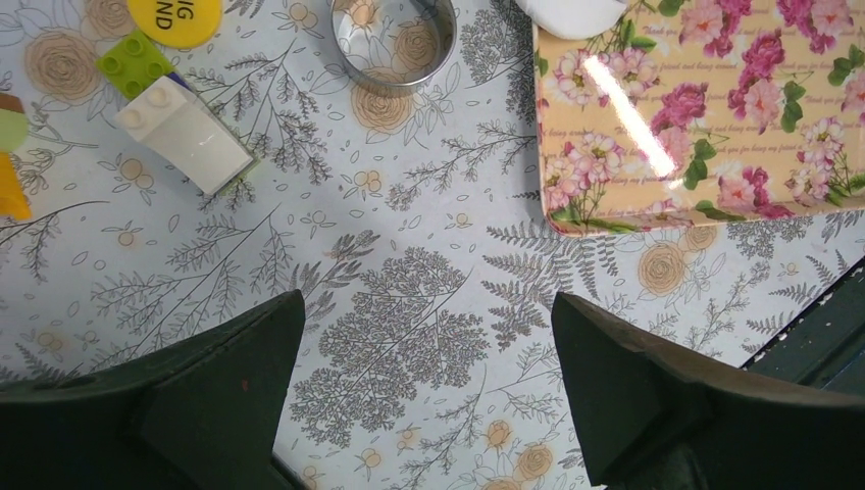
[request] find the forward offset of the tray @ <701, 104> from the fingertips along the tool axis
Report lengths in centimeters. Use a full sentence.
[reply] Counting only the direction the gripper points, the tray @ <701, 104> is ahead of the jaw tips by 19.9 centimeters.
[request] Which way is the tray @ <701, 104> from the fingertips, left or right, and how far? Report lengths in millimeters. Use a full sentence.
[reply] Measured left/right from the fingertips, the tray @ <701, 104> sits 194 millimeters right.
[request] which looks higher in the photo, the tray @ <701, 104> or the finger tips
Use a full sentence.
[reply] In the photo, the tray @ <701, 104> appears higher than the finger tips.
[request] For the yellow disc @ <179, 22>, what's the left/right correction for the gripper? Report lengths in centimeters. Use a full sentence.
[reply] The left/right displacement of the yellow disc @ <179, 22> relative to the tool tip is 14.7 centimeters left.
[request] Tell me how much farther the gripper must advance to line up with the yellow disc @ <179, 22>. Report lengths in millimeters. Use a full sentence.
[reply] The remaining forward travel before the fingers are even with the yellow disc @ <179, 22> is 182 millimeters.
